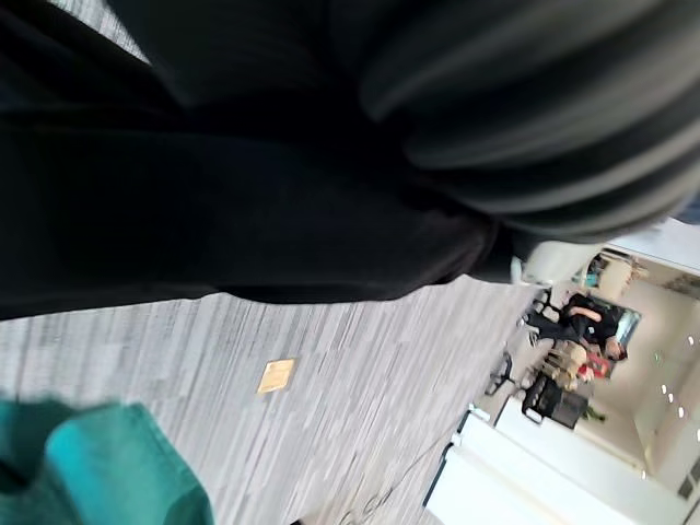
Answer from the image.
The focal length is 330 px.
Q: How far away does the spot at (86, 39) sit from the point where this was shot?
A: 3.8 inches
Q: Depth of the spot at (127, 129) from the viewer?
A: 2.9 inches
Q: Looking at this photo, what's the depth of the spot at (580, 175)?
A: 2.4 inches
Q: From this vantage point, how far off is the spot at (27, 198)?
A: 3.1 inches
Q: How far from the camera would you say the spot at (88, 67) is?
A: 3.6 inches
